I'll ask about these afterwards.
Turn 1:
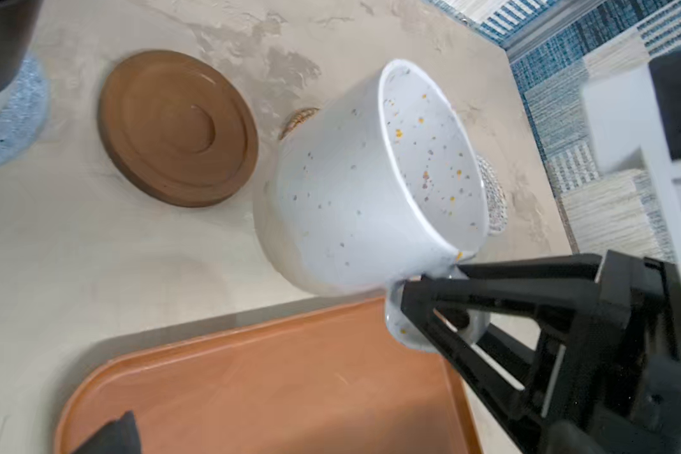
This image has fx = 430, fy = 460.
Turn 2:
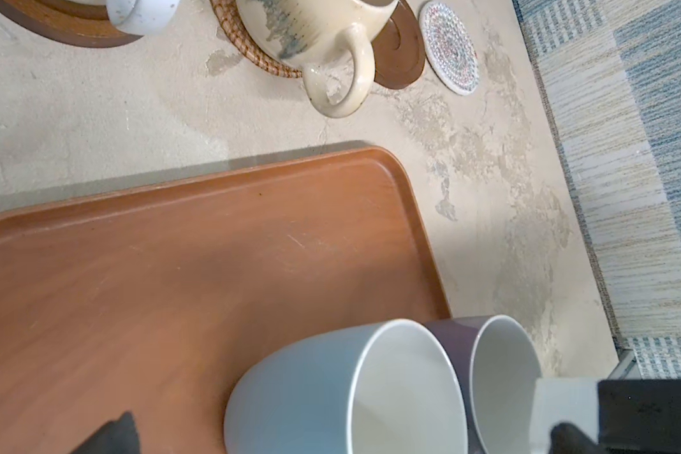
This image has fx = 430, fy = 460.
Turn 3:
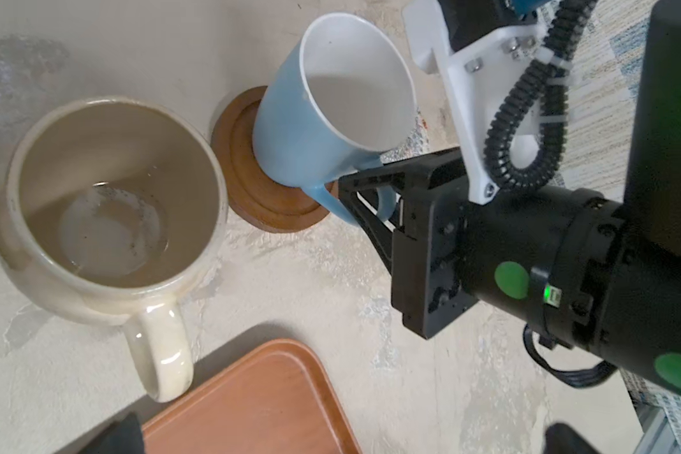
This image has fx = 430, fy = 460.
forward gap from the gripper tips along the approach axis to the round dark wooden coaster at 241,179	22.2 cm
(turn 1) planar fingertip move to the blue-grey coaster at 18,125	left by 17.5 cm / up by 1.7 cm
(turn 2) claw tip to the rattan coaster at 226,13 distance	28.1 cm
